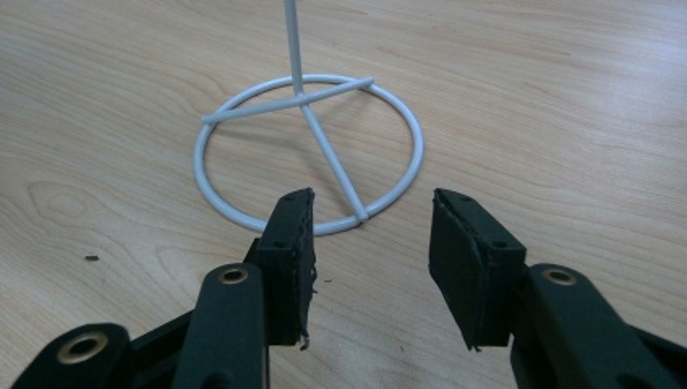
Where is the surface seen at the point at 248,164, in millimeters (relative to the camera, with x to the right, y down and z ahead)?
(-55, -17, 205)

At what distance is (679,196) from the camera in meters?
0.18

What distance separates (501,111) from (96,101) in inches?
11.06

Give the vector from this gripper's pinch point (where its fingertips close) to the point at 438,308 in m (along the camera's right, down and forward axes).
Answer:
(0.032, 0.042, 0.037)

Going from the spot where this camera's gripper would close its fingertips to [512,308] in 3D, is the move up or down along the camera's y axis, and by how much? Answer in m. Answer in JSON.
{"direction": "down", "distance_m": 0.017}

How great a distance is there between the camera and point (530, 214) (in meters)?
0.18

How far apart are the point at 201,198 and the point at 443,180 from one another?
0.13 metres

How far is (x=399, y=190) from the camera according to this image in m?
0.19

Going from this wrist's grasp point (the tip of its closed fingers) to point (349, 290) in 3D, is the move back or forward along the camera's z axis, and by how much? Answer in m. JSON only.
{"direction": "forward", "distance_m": 0.042}

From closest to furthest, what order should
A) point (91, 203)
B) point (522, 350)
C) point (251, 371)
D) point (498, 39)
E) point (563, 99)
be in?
1. point (251, 371)
2. point (522, 350)
3. point (91, 203)
4. point (563, 99)
5. point (498, 39)

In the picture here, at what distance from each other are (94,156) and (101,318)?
0.362 feet

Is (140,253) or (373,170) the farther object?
(373,170)

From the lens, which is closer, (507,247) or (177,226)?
(507,247)

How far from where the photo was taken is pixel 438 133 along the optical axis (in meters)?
0.22

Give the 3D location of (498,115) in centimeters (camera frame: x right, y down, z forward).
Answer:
(10.1, -5.1, 22.9)

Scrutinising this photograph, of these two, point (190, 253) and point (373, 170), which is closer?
point (190, 253)

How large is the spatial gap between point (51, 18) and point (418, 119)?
36.6 centimetres

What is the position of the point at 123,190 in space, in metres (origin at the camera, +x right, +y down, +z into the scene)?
(-0.122, -0.002, 0.194)

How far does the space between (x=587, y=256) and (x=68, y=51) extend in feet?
1.31

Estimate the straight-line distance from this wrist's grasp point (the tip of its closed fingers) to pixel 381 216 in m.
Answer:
0.07

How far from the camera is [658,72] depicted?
25.8 cm

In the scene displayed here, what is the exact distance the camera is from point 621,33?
0.30 meters

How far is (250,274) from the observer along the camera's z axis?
7.0 centimetres

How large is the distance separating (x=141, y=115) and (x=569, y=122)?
0.28 meters

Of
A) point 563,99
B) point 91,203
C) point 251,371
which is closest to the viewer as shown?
point 251,371

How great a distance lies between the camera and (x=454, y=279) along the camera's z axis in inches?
3.39

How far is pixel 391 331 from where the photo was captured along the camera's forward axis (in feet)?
0.47
